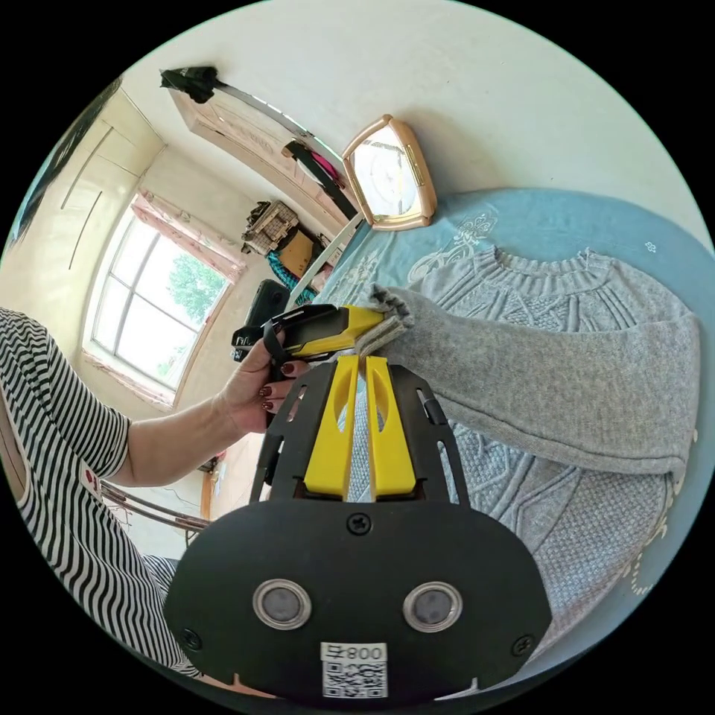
camera range to point (386, 241) (metres): 0.89
point (295, 255)–point (234, 214) distance (metres): 1.44
closer one (point (251, 287), point (327, 224)): point (327, 224)
camera range to point (295, 255) (metres): 2.68
point (234, 214) distance from lens (metres): 2.53
point (454, 218) distance to camera (metres): 0.60
